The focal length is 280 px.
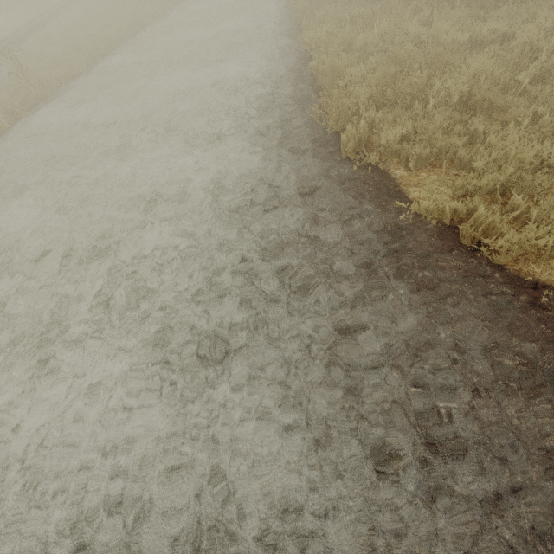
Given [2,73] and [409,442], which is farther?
[2,73]

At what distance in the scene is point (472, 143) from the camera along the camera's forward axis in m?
4.40

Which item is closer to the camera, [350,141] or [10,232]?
[350,141]

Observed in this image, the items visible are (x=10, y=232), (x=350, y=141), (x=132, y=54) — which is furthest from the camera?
(x=132, y=54)

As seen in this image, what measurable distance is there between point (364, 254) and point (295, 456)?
8.14 ft

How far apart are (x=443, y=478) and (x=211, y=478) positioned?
6.82ft

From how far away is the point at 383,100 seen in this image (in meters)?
5.11

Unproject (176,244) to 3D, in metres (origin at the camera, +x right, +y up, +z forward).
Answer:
(-1.71, 0.55, 4.69)

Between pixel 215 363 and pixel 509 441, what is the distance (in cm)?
290

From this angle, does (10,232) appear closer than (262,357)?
No

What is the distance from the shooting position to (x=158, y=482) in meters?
2.77

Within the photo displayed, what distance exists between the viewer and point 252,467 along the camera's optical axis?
2.67 meters

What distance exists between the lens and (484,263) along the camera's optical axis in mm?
3252

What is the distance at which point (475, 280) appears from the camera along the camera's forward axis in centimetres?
316

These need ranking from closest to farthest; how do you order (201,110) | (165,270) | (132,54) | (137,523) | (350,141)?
1. (137,523)
2. (165,270)
3. (350,141)
4. (201,110)
5. (132,54)

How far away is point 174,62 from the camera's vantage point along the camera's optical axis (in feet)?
34.6

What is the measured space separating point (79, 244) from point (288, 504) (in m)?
5.48

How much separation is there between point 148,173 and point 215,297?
405 centimetres

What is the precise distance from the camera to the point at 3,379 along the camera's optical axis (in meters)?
3.91

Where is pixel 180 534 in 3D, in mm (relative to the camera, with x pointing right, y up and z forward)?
(-872, -2328, 2504)

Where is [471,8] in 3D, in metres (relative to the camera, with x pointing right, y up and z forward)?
(4.82, 6.66, 6.86)

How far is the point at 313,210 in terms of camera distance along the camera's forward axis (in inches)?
173

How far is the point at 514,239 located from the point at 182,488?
161 inches
